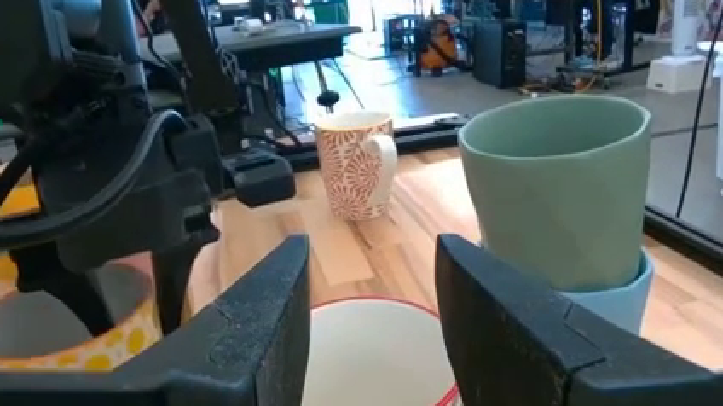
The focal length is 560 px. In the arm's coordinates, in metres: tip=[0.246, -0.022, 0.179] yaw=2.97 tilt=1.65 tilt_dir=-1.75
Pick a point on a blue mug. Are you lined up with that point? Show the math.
Blue mug: at (601, 297)
Going straight down, the gripper lands: below the picture
Offset right in the picture ≈ 0.115 m
Offset up in the picture ≈ 0.144 m
Picture right, in the arm's axes = (cos(yaw), sin(yaw)) = (cos(2.97), sin(2.97)) = (-0.985, 0.171)
Picture up, in the arm's axes = (-sin(yaw), cos(yaw)) = (-0.171, -0.985)
Move = offset right × picture right + offset up × picture up = 0.115 × (-0.985, 0.171) + 0.144 × (-0.171, -0.985) = (-0.138, -0.122) m
Goal = tip + move = (0.246, -0.022) + (-0.138, -0.122) = (0.108, -0.144) m
Distance to move = √((-0.138)² + (-0.122)²) = 0.184 m
Lined up (within 0.02 m)? 0.184 ≥ 0.02, so no
